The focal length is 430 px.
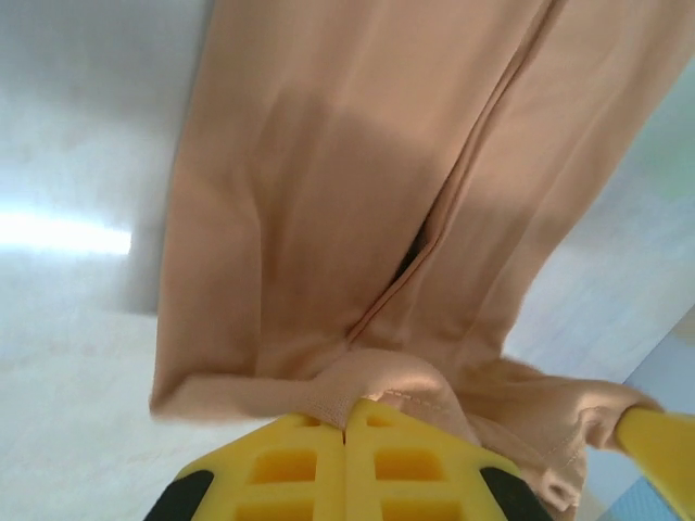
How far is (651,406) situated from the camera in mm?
184

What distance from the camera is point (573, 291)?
0.308 metres

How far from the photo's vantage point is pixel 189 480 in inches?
2.39

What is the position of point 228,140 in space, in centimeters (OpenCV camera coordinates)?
(-3.2, -3.4, 11.9)

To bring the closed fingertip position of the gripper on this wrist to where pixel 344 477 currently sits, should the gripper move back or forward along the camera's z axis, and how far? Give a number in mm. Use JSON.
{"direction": "back", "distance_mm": 32}

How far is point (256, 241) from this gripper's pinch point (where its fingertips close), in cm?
6.6

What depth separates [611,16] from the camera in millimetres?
162

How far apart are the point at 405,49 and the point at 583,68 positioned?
88mm

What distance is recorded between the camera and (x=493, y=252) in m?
0.216

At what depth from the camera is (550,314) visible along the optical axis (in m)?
0.310

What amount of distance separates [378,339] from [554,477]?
85 mm

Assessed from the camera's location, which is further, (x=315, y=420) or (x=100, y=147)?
(x=100, y=147)

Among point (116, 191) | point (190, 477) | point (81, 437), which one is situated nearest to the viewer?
point (190, 477)

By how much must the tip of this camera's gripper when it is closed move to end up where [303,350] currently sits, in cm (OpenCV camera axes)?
(-1.6, 0.0, 7.8)

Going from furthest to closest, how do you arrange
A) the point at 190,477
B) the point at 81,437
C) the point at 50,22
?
the point at 81,437
the point at 50,22
the point at 190,477

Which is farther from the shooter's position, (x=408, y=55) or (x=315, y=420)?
(x=408, y=55)

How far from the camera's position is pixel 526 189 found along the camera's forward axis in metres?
0.202

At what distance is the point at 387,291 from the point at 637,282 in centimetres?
29.9

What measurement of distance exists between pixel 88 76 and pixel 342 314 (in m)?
0.121

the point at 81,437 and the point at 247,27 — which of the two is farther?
the point at 81,437

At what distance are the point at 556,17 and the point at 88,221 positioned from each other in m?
0.167

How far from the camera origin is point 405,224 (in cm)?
17.3

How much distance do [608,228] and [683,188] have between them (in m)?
0.080

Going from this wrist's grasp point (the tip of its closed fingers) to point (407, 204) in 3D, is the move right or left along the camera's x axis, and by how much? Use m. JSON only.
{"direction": "right", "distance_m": 0.025}

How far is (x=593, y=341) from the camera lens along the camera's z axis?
1.297ft

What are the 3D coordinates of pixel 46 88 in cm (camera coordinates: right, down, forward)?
(-6.7, -3.9, 9.6)

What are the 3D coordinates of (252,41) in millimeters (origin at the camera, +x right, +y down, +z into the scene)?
(-23, -57, 110)
